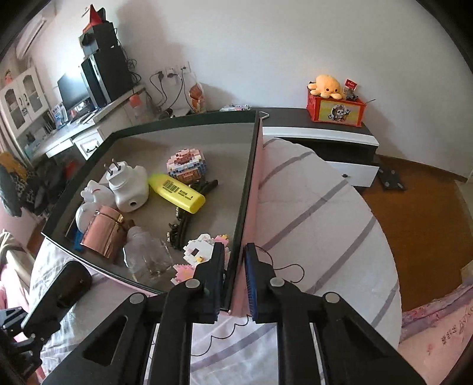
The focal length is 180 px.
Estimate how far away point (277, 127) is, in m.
0.875
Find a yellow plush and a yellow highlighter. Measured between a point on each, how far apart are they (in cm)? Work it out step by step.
Yellow plush: at (325, 86), depth ~ 71.7 cm
Yellow highlighter: at (173, 190), depth ~ 18.6 cm
Gap in the image plane ~ 80.9 cm
Depth gap = 71.7 - 18.6 = 53.1 cm
Distance = sqrt(gap in the image plane**2 + depth gap**2) = sqrt(80.9**2 + 53.1**2) = 96.8 cm
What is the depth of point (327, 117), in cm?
83.9
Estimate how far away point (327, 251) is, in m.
0.147
